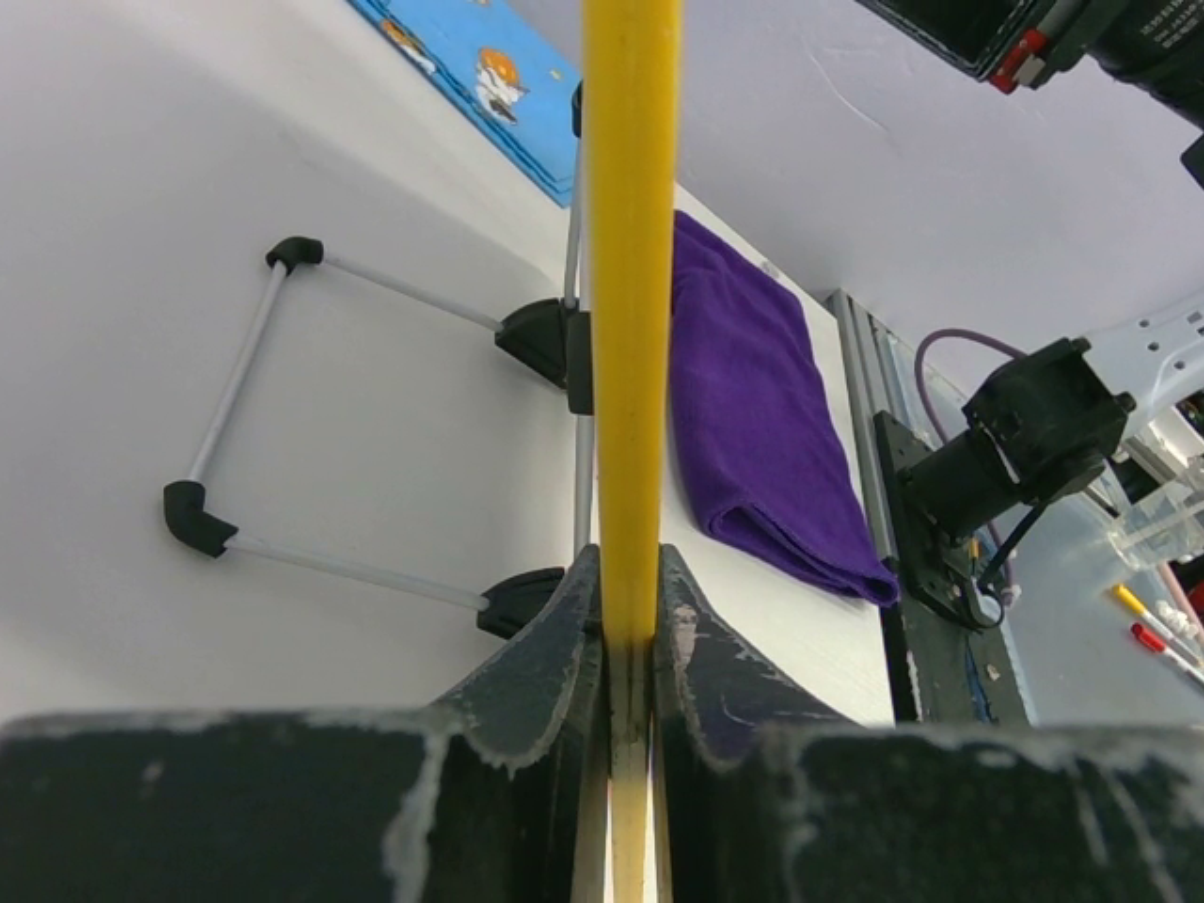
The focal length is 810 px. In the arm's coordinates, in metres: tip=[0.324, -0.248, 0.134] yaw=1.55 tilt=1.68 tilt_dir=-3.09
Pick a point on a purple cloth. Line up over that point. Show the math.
Purple cloth: at (764, 469)
Spot straight below the gripper: (358, 806)
Error right in the image: about 0.174 m
Error up in the image: about 0.225 m
Image right, in the arm's axes = (cos(yaw), sin(yaw)) = (cos(1.55), sin(1.55)) = (0.021, 1.000)
Image up, in the arm's axes = (-sin(yaw), cos(yaw)) = (-1.000, 0.021)
Move = error right * image right + error up * image up = 0.174 * (0.021, 1.000) + 0.225 * (-1.000, 0.021) = (-0.221, 0.179) m
New position = tip + move = (0.324, -0.248) + (-0.221, 0.179) = (0.103, -0.069) m
Length of the move = sqrt((-0.221)^2 + 0.179^2) = 0.284 m
Lined up before the move (within 0.02 m)? 0.284 >= 0.02, so no
